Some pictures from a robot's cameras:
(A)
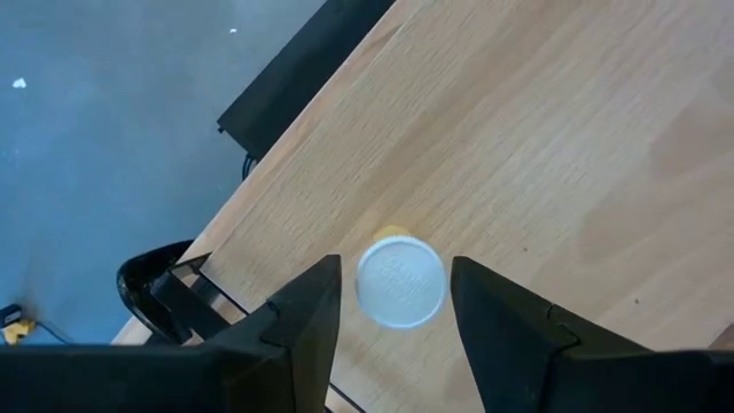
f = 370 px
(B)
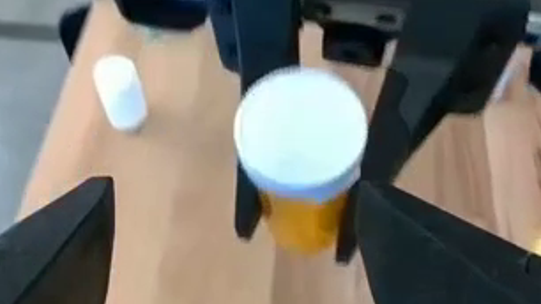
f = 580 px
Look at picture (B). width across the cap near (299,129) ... 2.6 centimeters.
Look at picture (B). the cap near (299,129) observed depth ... 11.4 centimeters.
